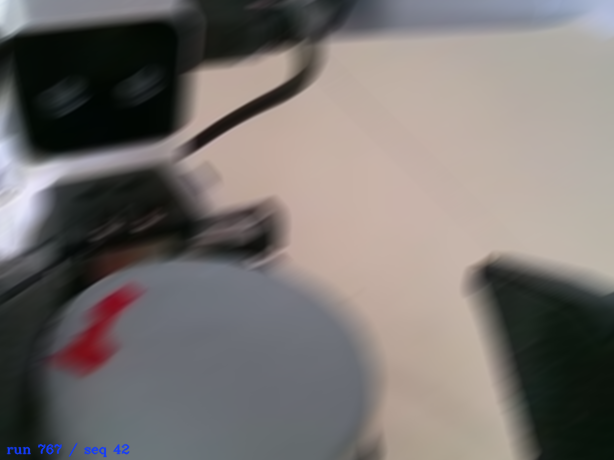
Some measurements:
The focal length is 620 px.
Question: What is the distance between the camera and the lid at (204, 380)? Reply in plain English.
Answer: The depth at the lid at (204, 380) is 8.1cm.

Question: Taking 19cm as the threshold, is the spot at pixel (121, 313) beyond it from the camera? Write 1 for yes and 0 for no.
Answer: 0

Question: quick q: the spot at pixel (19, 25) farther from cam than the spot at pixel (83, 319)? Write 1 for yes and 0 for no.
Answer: 1

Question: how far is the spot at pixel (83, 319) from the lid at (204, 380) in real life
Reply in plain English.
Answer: A straight line from the lid at (204, 380) to the spot at pixel (83, 319) would be 2.2cm long.

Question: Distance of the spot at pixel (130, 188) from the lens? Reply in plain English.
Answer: The spot at pixel (130, 188) lies at roughly 15.5cm from the camera.

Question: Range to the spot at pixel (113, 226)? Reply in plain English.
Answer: The depth of the spot at pixel (113, 226) is 14.1cm.

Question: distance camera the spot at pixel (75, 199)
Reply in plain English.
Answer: Along the camera's viewing axis, the spot at pixel (75, 199) is 14.7cm out.

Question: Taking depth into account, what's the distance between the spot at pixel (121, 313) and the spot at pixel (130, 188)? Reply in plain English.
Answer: Going straight from the spot at pixel (121, 313) to the spot at pixel (130, 188) covers 7.1cm.

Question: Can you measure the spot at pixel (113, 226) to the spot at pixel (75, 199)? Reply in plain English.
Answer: The estimated distance from the spot at pixel (75, 199) to the spot at pixel (113, 226) is 1.5cm.

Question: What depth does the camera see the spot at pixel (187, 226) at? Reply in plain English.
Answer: The spot at pixel (187, 226) sits 14.6cm from the camera.

